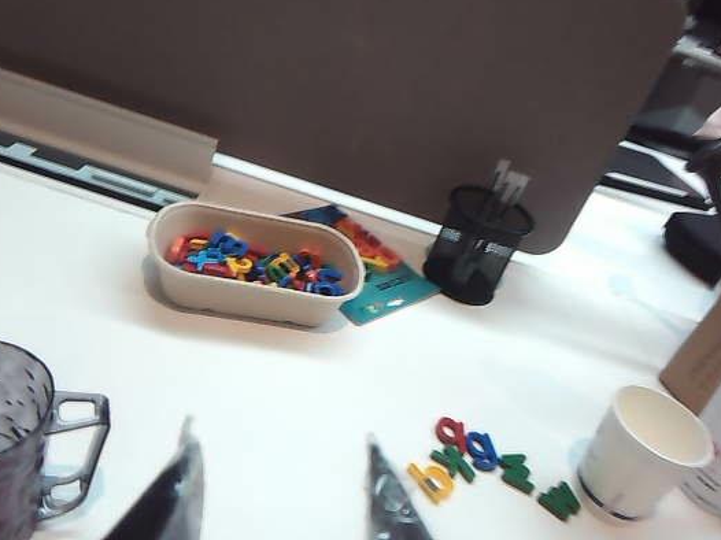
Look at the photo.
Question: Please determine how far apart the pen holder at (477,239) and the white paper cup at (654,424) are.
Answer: 0.229 m

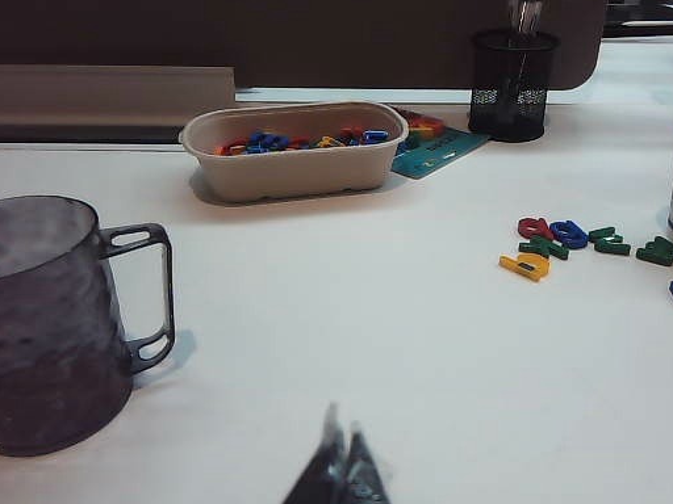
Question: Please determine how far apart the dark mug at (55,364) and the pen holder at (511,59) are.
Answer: 0.472 m

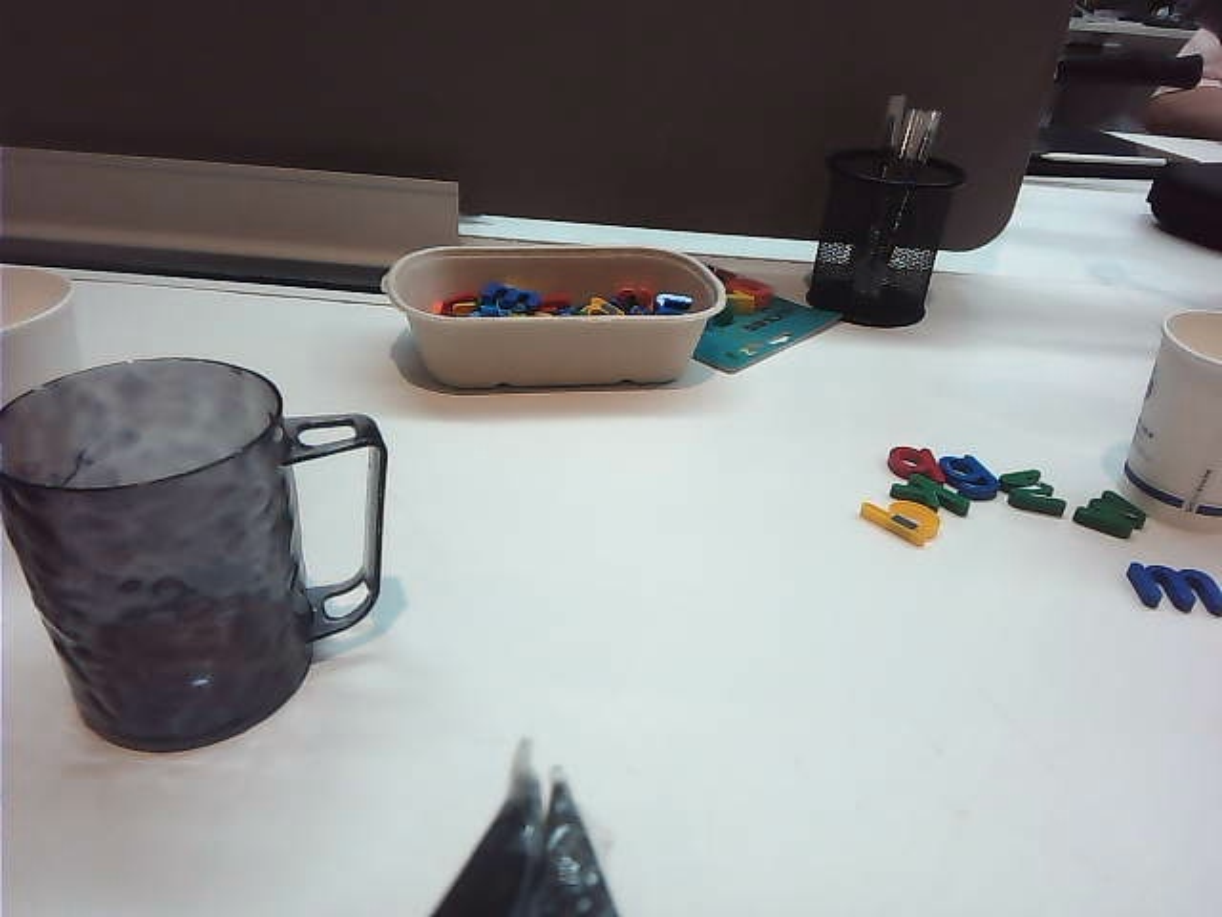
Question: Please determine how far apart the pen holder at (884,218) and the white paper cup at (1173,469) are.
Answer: 0.246 m

